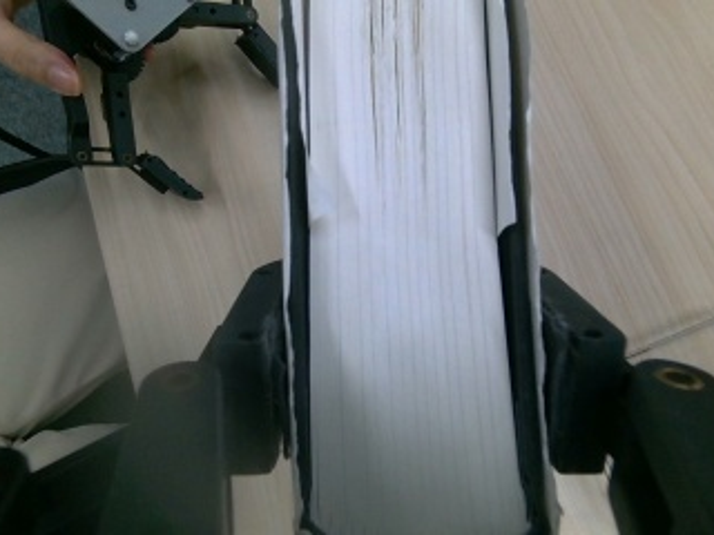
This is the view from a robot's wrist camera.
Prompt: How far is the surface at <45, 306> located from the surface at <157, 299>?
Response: 6.2 in.

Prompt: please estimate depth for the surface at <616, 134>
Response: 12.4 in.

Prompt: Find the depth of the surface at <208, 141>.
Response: 12.5 in.

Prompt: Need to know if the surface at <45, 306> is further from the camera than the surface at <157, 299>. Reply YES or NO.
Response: YES.

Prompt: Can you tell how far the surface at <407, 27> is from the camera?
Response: 4.3 in.

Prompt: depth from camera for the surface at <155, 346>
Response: 11.3 in.

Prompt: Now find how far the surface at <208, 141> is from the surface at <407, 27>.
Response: 9.4 in.

